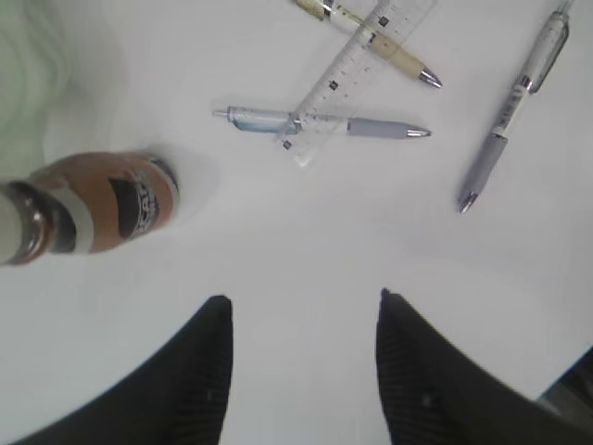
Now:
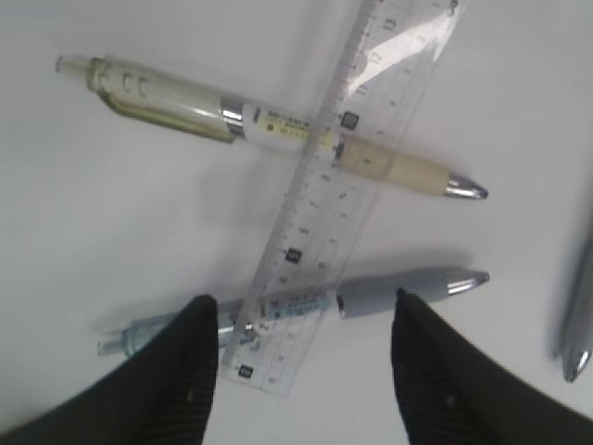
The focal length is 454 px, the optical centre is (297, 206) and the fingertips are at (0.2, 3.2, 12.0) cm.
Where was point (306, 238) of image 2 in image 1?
[343, 77]
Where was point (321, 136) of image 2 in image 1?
[367, 25]
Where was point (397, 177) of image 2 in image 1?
[396, 60]
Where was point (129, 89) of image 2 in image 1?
out of view
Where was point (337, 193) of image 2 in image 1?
[366, 57]
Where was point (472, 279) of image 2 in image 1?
[421, 131]
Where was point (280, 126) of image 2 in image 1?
[348, 14]
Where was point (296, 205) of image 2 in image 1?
[343, 58]
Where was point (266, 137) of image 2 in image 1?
[340, 17]
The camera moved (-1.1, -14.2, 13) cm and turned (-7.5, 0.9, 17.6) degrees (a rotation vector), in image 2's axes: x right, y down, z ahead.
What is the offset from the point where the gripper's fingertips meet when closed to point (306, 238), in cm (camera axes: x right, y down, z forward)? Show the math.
Match in image 1: (343, 77)
Lens distortion: small
With the camera's turn undone = (343, 77) rotated by (7.5, -0.9, -17.6) degrees = (286, 4)
Shift in y = 4 - 238 = -234 px
Pixels from centre = 4 - 206 = -202 px
Depth = (focal length * move down - pixels from centre * move ahead) / shift = (454 * (-14.2) - (-202) * 13) / (-234) = (-6446.8 - (-2626)) / (-234) = -3820.8 / (-234) = 16.3 cm
Right of the camera = (x - centre x) * depth / focal length = (306 - 297) * 16.3 / 454 = 0.3 cm
Down from the camera = (y - centre y) * depth / focal length = (238 - 206) * 16.3 / 454 = 1.1 cm
Offset = (right, down, depth) - fingertips = (0.3, 1.1, 16.3) - (0.2, 3.2, 12.0) = (0.1, -2.1, 4.3) cm
Between the fingers? no
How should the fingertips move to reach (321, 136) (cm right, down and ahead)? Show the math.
Match in image 1: (367, 25)
Lens distortion: small
With the camera's turn undone = (367, 25) rotated by (7.5, -0.9, -17.6) degrees = (293, -60)
Shift in y = -60 - 136 = -196 px
Pixels from centre = -60 - 206 = -266 px
Depth = (focal length * move down - pixels from centre * move ahead) / shift = (454 * (-14.2) - (-266) * 13) / (-196) = (-6446.8 - (-3458)) / (-196) = -2988.8 / (-196) = 15.2 cm
Right of the camera = (x - centre x) * depth / focal length = (321 - 297) * 15.2 / 454 = 0.8 cm
Down from the camera = (y - centre y) * depth / focal length = (136 - 206) * 15.2 / 454 = -2.3 cm
Offset = (right, down, depth) - fingertips = (0.8, -2.3, 15.2) - (0.2, 3.2, 12.0) = (0.6, -5.5, 3.2) cm
Between the fingers? no
